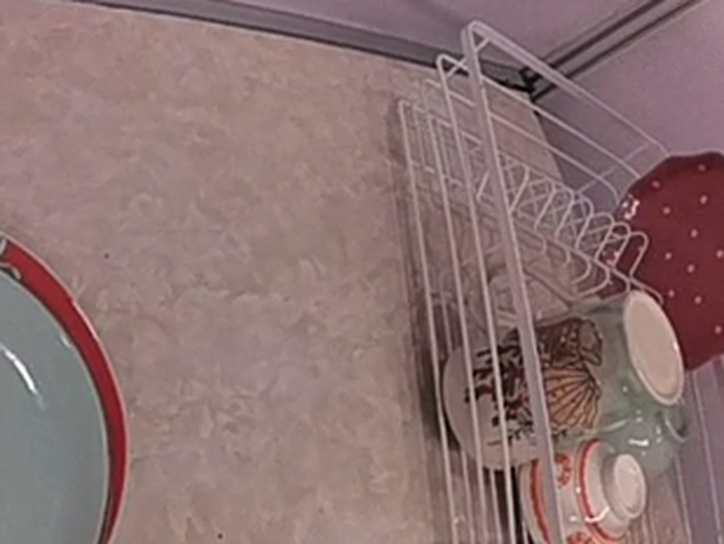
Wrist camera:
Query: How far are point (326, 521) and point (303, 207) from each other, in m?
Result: 0.217m
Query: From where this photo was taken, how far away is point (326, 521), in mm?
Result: 476mm
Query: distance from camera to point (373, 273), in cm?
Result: 59.5cm
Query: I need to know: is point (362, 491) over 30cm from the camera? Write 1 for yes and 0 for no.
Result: 1
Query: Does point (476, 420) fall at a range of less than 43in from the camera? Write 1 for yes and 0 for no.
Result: 1
